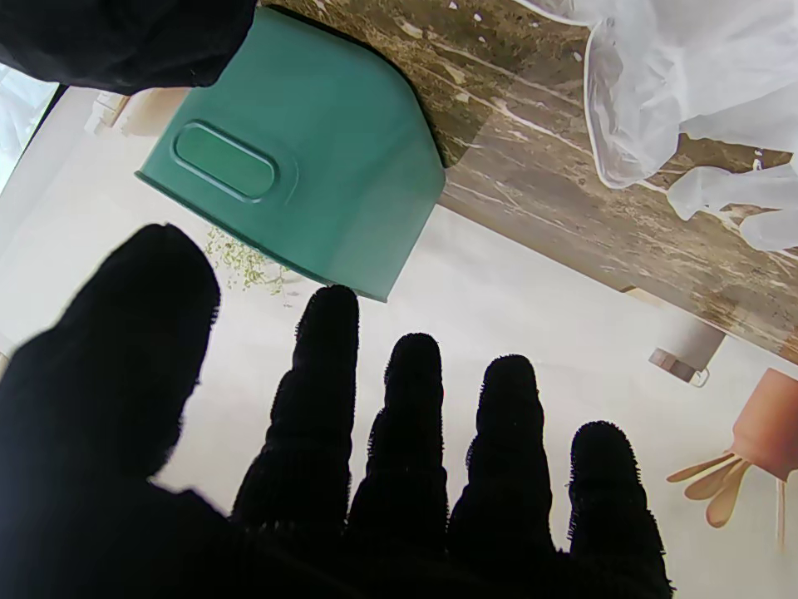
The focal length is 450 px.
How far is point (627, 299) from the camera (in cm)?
54.8
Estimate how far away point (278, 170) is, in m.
0.279
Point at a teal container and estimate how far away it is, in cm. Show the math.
Position in the image: (294, 152)
Opposite edges: (255, 248), (367, 50)
Apparent span = √((367 - 255)² + (248 - 50)²) = 227 px
Actual span ≈ 14.2 cm
Distance from the camera = focal length × actual span / apparent span = 450 × 14.2 / 227 = 28.1 cm
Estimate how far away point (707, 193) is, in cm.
21.8
